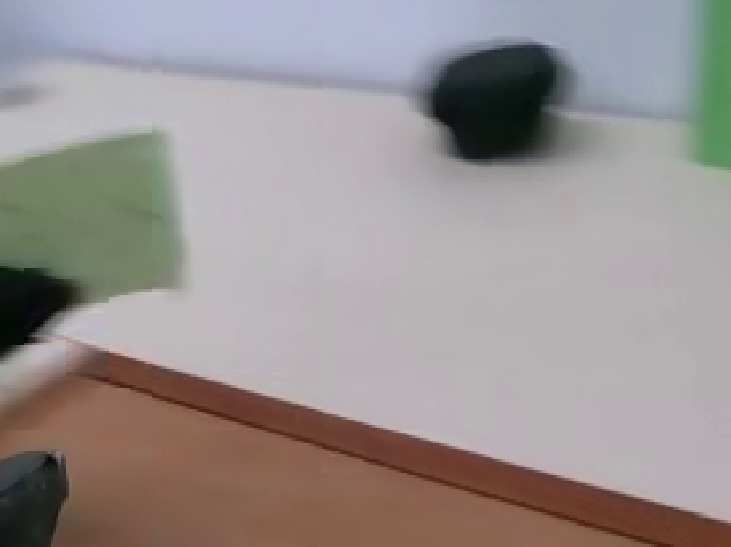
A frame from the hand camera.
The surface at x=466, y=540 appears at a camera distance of 32 cm.
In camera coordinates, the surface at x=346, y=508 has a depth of 34 cm.
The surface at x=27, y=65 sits 97 cm from the camera.
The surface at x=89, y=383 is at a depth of 43 cm.
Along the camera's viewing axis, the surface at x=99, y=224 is 30 cm out.
